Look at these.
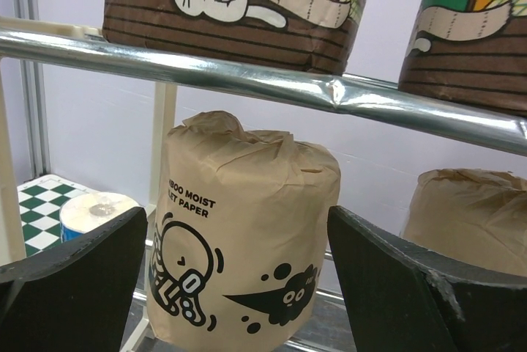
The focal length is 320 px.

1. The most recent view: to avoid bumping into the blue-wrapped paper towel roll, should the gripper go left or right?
right
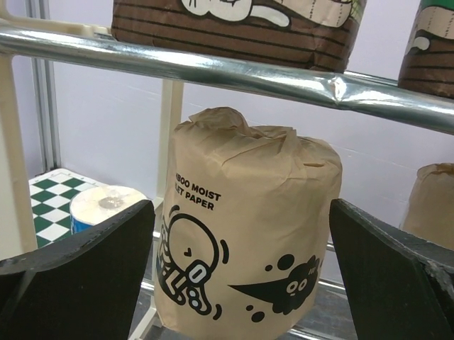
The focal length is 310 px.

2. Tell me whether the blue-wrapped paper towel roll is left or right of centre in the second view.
left
